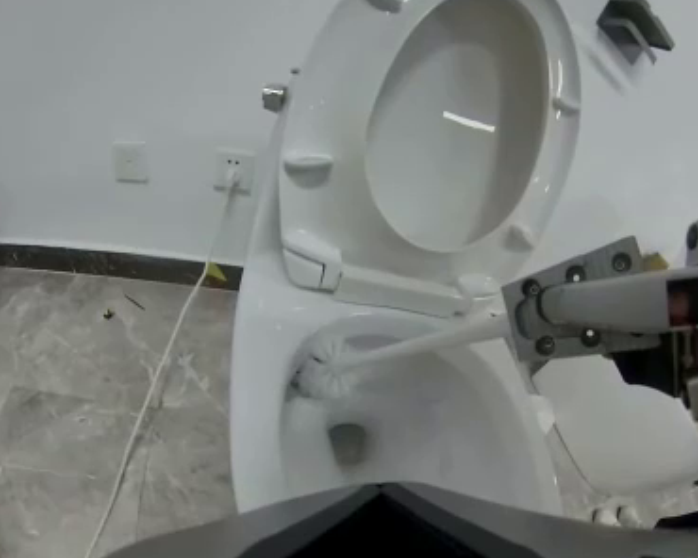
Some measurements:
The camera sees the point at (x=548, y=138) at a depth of 298 mm.
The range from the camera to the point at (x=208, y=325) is 724 mm.
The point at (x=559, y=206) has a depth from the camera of 746 mm.
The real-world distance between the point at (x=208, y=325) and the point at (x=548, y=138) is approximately 807 mm.
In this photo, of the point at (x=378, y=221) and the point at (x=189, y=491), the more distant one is the point at (x=189, y=491).
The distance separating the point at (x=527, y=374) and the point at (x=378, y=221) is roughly 1013 mm.
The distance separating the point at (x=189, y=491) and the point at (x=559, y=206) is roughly 1181 mm.
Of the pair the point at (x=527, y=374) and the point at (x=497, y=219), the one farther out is the point at (x=527, y=374).
